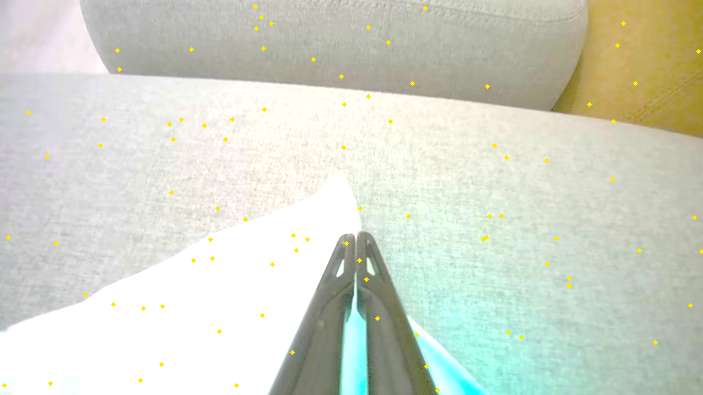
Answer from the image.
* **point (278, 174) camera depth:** 12.5 centimetres
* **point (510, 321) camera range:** 10.2 centimetres
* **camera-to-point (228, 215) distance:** 11.5 centimetres
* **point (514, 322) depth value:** 10.1 centimetres
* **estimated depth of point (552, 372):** 9.6 centimetres
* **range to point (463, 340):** 9.8 centimetres
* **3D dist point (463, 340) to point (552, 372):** 3.4 centimetres
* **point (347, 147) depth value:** 13.5 centimetres
